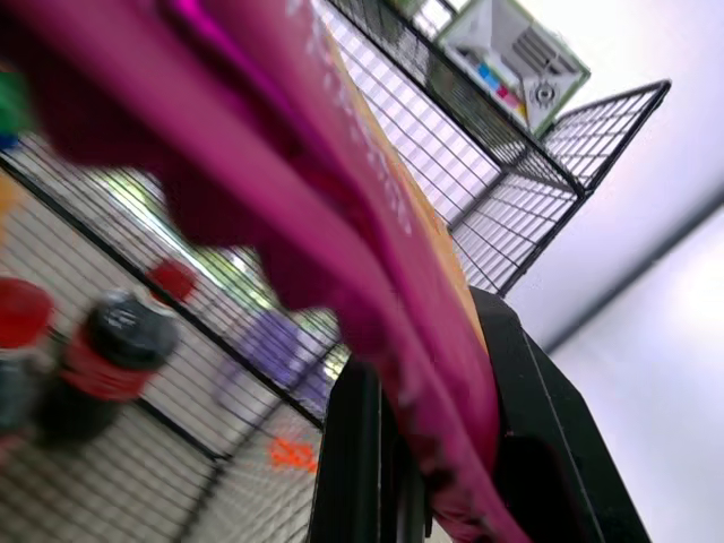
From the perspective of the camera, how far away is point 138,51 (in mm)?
40

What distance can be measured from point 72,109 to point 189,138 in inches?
0.46

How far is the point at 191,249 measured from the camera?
0.057 meters

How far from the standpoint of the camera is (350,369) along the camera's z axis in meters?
0.074

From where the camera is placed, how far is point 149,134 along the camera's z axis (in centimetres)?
4.3

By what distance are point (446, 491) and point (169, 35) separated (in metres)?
0.063

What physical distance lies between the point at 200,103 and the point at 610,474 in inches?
2.61

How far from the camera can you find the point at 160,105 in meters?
0.041

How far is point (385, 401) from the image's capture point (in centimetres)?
6.7

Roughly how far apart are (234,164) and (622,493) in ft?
0.202

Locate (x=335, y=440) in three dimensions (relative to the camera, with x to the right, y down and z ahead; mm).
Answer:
(-3, 25, 64)

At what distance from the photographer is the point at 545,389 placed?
6.3 cm

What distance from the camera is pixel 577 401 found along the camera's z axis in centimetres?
6.4

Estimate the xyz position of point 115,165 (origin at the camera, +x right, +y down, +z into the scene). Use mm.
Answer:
(-26, -11, 47)

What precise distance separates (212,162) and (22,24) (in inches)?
0.74

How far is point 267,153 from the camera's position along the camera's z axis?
4.8cm

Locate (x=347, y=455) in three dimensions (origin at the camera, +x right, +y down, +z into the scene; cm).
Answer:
(-0.1, 2.6, 6.2)
